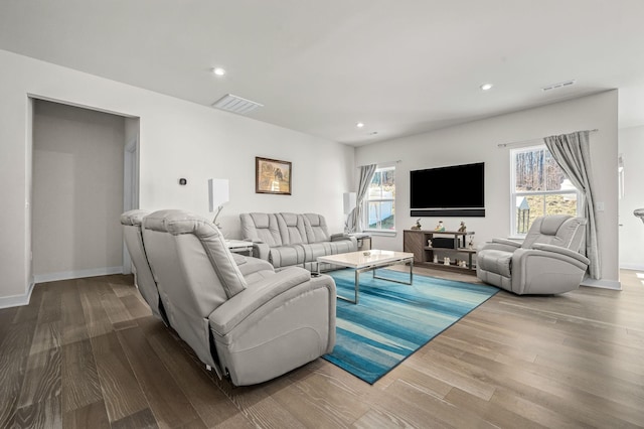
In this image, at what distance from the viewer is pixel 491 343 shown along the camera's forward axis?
2.18 metres

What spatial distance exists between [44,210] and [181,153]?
2103 millimetres

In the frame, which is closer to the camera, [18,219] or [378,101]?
[18,219]

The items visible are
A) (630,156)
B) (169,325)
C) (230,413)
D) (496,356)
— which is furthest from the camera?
(630,156)

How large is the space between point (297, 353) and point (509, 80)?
13.1ft

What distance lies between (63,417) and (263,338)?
100cm

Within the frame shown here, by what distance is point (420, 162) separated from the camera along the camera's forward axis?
19.5 ft

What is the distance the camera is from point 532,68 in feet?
10.8

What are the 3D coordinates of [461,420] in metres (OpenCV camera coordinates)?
(0.66, 0.98, 1.36)

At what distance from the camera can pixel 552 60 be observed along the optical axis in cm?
312

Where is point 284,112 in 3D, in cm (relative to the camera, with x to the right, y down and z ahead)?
(-63, -171, 478)

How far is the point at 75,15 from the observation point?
8.02ft

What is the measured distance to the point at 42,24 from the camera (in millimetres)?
2574

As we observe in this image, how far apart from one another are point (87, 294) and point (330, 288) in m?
3.36

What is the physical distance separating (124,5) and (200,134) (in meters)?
2.24

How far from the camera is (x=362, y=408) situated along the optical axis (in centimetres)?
145

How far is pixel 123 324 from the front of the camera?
2.55m

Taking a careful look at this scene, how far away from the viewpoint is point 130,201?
468cm

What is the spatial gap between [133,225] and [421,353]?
225cm

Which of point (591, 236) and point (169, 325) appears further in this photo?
point (591, 236)

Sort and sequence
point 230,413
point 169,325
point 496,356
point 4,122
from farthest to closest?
point 4,122 → point 169,325 → point 496,356 → point 230,413

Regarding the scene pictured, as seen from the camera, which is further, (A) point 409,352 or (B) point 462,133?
(B) point 462,133

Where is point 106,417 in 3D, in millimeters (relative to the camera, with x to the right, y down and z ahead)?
(-1047, 983, 1382)
